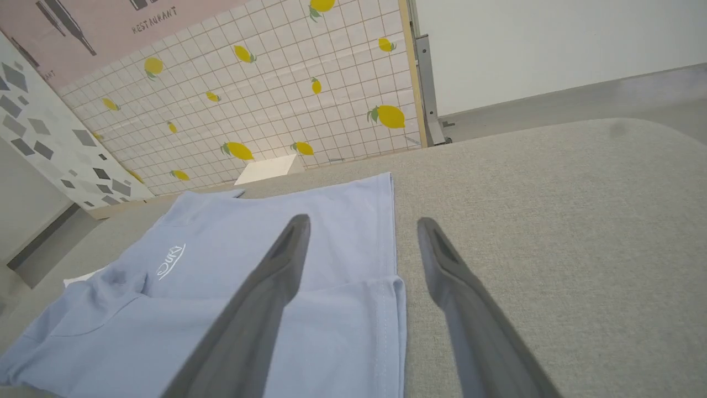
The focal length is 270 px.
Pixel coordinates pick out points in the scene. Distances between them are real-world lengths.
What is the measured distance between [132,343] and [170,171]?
1081 millimetres

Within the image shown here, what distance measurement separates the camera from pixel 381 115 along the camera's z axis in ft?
2.914

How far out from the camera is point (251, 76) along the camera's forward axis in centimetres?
85.1

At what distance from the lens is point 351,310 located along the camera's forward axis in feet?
0.784

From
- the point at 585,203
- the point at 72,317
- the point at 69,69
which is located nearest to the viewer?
the point at 585,203

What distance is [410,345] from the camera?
0.686 feet

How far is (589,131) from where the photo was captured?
1.131ft

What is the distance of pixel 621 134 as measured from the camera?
326mm

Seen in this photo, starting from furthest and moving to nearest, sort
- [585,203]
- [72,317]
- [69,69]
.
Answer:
[69,69], [72,317], [585,203]

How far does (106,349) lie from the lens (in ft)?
0.942

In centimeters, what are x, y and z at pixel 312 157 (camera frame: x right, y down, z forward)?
(-15.7, -15.4, 103.3)

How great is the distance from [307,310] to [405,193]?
0.590 feet

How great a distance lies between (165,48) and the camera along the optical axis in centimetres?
81.6

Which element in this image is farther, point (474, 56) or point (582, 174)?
point (474, 56)

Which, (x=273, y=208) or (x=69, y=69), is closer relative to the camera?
(x=273, y=208)

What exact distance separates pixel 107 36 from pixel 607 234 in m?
1.263

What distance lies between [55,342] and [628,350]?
0.560 m

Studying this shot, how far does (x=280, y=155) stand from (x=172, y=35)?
0.488m

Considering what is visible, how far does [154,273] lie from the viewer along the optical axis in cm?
36.9

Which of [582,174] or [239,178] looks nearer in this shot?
[582,174]

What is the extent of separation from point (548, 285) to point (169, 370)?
34.1 centimetres

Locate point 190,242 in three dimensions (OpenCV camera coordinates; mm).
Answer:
(-242, 66, 398)

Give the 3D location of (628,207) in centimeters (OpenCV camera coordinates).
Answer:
(25.2, 0.8, 24.1)
